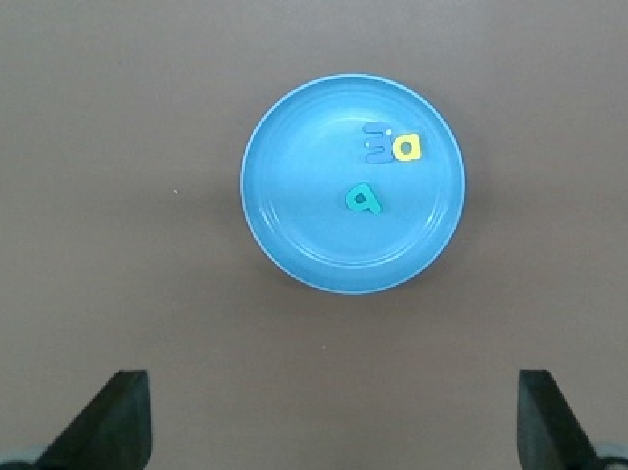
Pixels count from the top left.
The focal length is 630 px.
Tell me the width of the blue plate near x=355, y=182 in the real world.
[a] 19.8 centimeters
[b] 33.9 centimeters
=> [a] 19.8 centimeters
